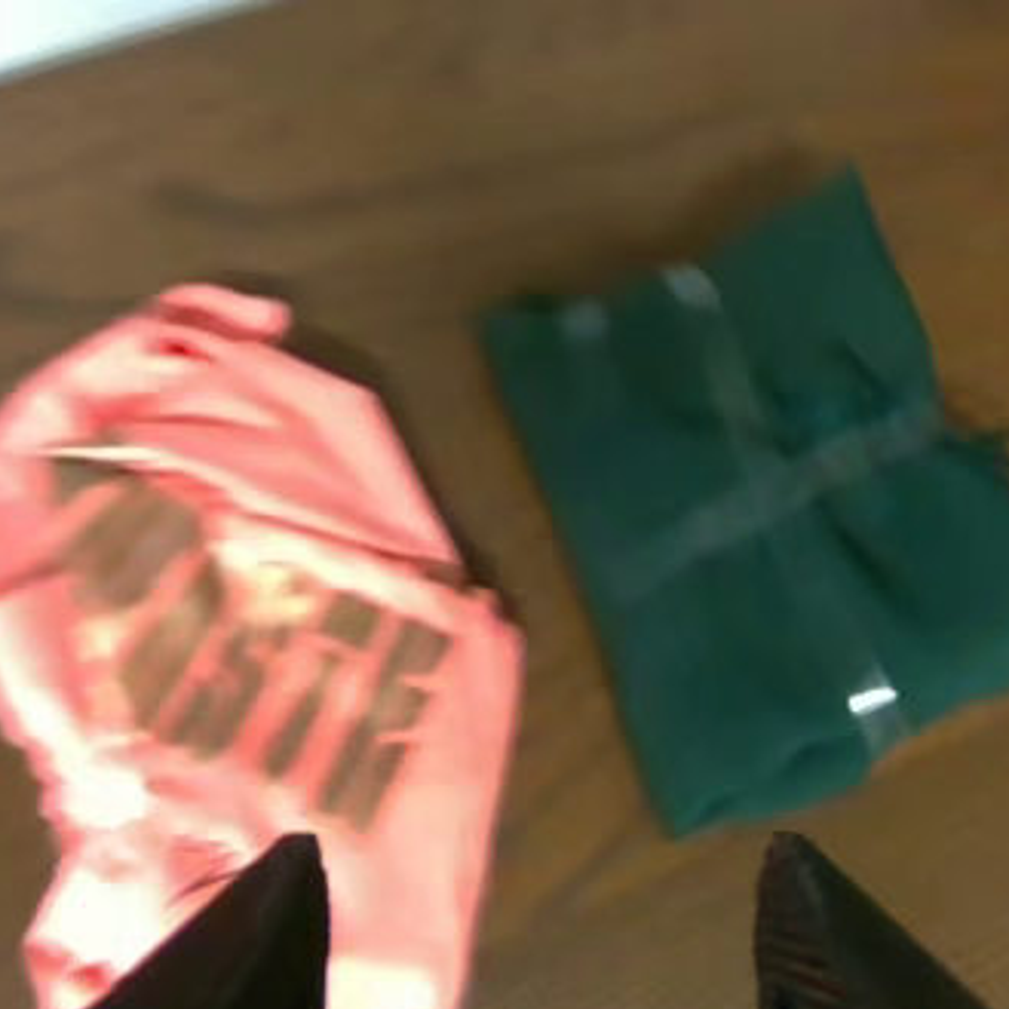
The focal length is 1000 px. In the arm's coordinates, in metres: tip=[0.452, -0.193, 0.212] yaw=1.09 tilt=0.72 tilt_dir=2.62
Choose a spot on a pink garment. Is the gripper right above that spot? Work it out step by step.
Pink garment: pixel (240, 660)
Where the gripper would land: (517, 866)
Offset right in the picture ≈ -0.079 m
Offset up in the picture ≈ 0.056 m
Picture right, in the arm's axes = (cos(yaw), sin(yaw)) = (cos(1.09), sin(1.09)) = (0.462, 0.887)
Picture up, in the arm's axes = (-sin(yaw), cos(yaw)) = (-0.887, 0.462)
Move = offset right × picture right + offset up × picture up = -0.079 × (0.462, 0.887) + 0.056 × (-0.887, 0.462) = (-0.086, -0.044) m
Goal = tip + move = (0.452, -0.193) + (-0.086, -0.044) = (0.366, -0.237) m
Length of the move = √((-0.086)² + (-0.044)²) = 0.097 m
Lined up (within 0.02 m)? 0.097 ≥ 0.02, so no
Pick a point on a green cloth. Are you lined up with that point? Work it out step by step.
Green cloth: pixel (820, 556)
Where the gripper would land: (517, 866)
Offset right in the picture ≈ 0.089 m
Offset up in the picture ≈ 0.091 m
Picture right, in the arm's axes = (cos(yaw), sin(yaw)) = (cos(1.09), sin(1.09)) = (0.462, 0.887)
Picture up, in the arm's axes = (-sin(yaw), cos(yaw)) = (-0.887, 0.462)
Move = offset right × picture right + offset up × picture up = 0.089 × (0.462, 0.887) + 0.091 × (-0.887, 0.462) = (-0.040, 0.121) m
Goal = tip + move = (0.452, -0.193) + (-0.040, 0.121) = (0.412, -0.072) m
Length of the move = √((-0.040)² + 0.121²) = 0.127 m
Lined up (within 0.02 m)? 0.127 ≥ 0.02, so no
